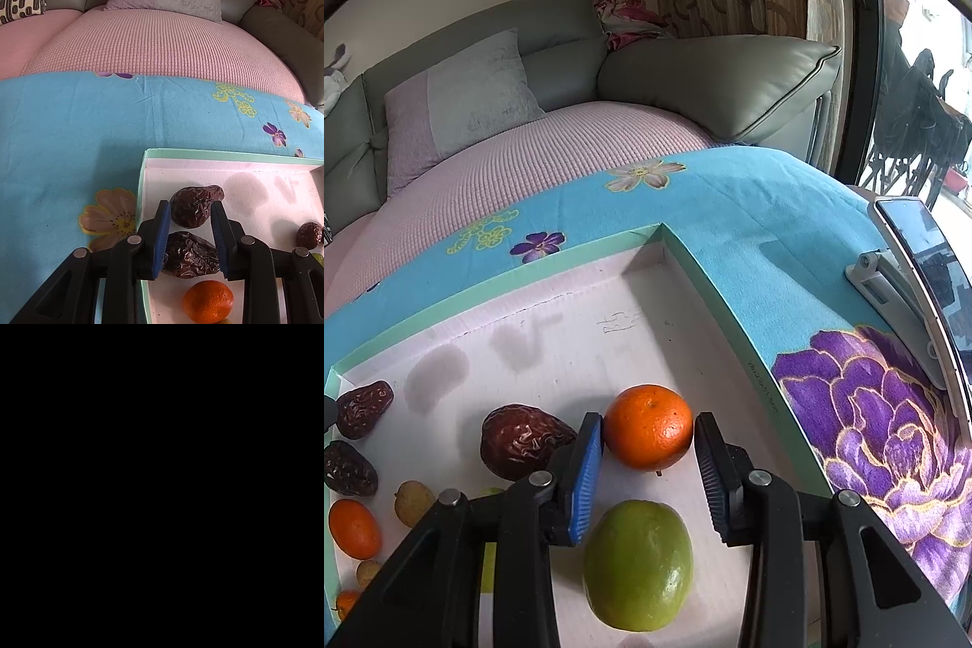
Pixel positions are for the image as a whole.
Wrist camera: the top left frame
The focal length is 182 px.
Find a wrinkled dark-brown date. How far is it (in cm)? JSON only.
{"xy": [193, 206], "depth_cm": 13.3}
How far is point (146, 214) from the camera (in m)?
0.151
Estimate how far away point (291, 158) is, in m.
0.205
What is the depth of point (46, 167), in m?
0.142
